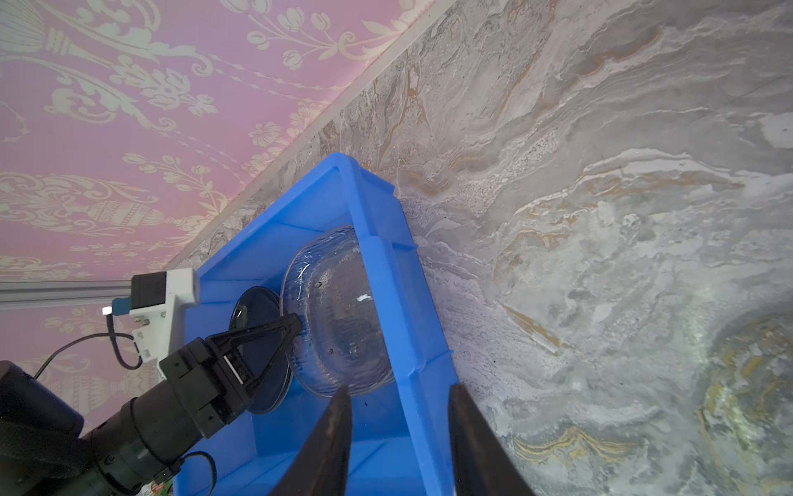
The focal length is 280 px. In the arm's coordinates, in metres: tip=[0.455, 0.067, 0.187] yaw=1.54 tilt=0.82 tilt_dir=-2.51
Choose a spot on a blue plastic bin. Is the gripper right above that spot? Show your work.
Blue plastic bin: at (400, 455)
Going straight down, the gripper lands at: (506, 332)
Gap right in the image ≈ -0.085 m
Gap up in the image ≈ -0.098 m
Image right, in the arm's axes = (cos(yaw), sin(yaw)) = (cos(1.54), sin(1.54)) = (0.031, 1.000)
Image up, in the arm's axes = (-sin(yaw), cos(yaw)) = (-1.000, 0.031)
Move = gap right × image right + gap up × image up = -0.085 × (0.031, 1.000) + (-0.098) × (-1.000, 0.031) = (0.095, -0.088) m
Goal = tip + move = (0.455, 0.067) + (0.095, -0.088) = (0.550, -0.021) m
Length of the move = √(0.095² + (-0.088)²) = 0.129 m
Lined up (within 0.02 m)? 0.129 ≥ 0.02, so no
